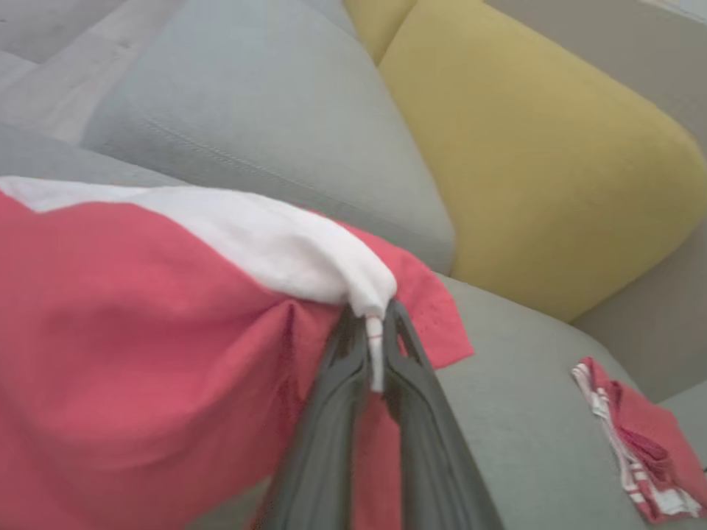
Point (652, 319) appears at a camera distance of 63.3 cm.
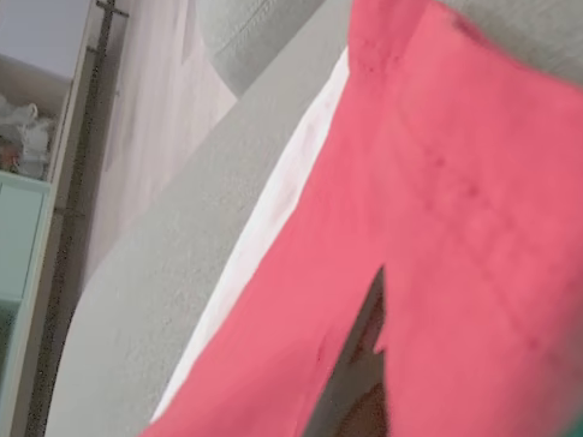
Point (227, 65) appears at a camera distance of 52.3 cm.
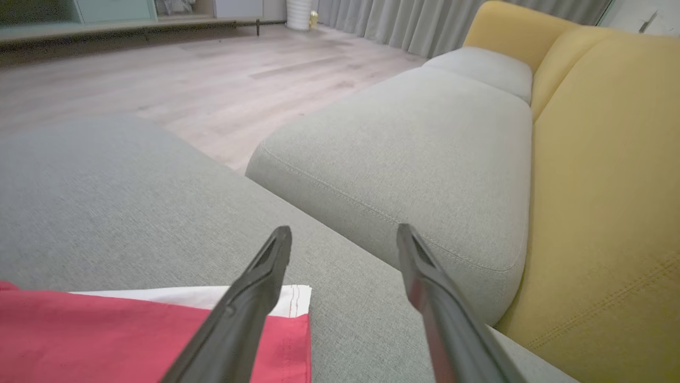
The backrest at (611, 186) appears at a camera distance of 34.7 cm.
